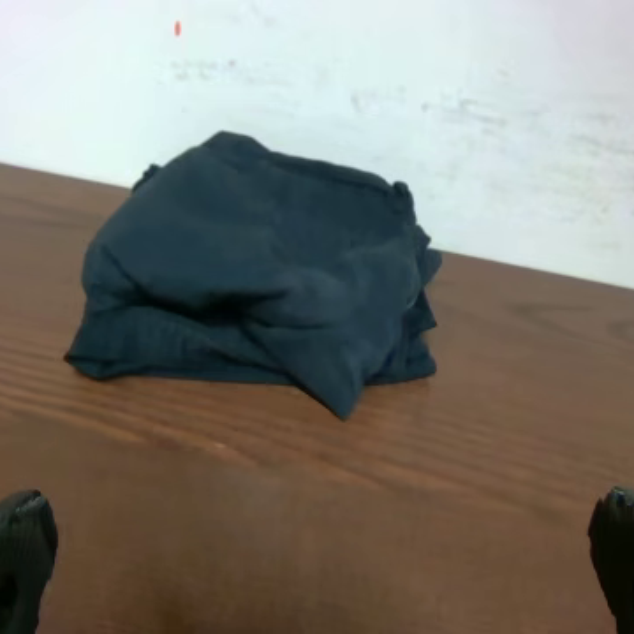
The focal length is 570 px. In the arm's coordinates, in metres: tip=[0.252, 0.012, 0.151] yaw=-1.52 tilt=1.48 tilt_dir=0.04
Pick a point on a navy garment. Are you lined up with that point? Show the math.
Navy garment: at (261, 263)
Spot straight below the gripper: below the picture
Error right in the picture ≈ -0.025 m
Error up in the picture ≈ 0.263 m
Picture right, in the arm's axes = (cos(yaw), sin(yaw)) = (cos(-1.52), sin(-1.52)) = (0.051, -0.999)
Picture up, in the arm's axes = (-sin(yaw), cos(yaw)) = (0.999, 0.051)
Move = error right × picture right + error up × picture up = -0.025 × (0.051, -0.999) + 0.263 × (0.999, 0.051) = (0.261, 0.038) m
Goal = tip + move = (0.252, 0.012) + (0.261, 0.038) = (0.513, 0.050) m
Distance to move = √(0.261² + 0.038²) = 0.264 m
Lined up (within 0.02 m)? 0.264 ≥ 0.02, so no
